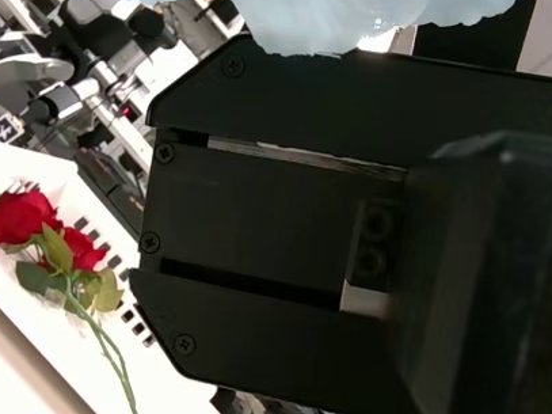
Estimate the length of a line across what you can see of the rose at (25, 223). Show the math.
True size ≈ 5.9 cm
Edge pixels: (23, 193), (27, 240)
Size in the image = √((27 - 23)² + (240 - 193)²) = 47 px
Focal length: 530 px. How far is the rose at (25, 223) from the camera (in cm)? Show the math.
Depth = focal length × true size / size in the image = 530 × 5.9 / 47 = 66.5 cm
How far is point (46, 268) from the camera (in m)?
0.69
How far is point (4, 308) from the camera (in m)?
0.55
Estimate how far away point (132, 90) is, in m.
2.87
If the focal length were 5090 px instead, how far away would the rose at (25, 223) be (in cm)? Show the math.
Depth = focal length × true size / size in the image = 5090 × 5.9 / 47 = 639.0 cm
